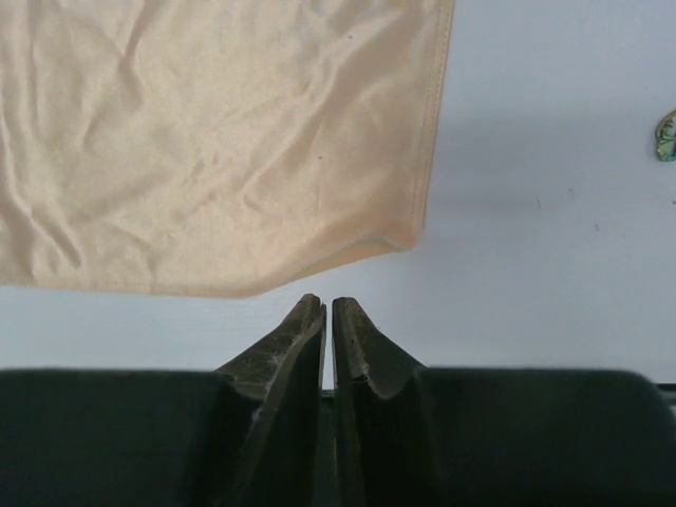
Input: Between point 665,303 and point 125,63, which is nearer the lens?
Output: point 125,63
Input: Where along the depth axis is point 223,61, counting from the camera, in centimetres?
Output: 22.5
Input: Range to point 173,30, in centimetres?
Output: 22.0
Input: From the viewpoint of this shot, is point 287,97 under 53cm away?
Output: yes
